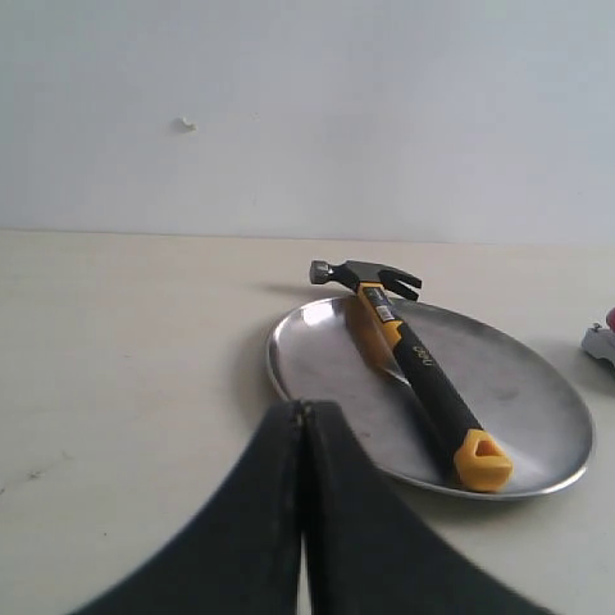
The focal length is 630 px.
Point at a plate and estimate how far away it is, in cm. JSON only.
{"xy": [515, 393], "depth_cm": 52.5}
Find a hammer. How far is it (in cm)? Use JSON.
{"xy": [482, 464], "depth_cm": 39.3}
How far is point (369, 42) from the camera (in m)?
0.659
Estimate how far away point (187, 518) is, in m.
0.361
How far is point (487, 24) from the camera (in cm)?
69.0
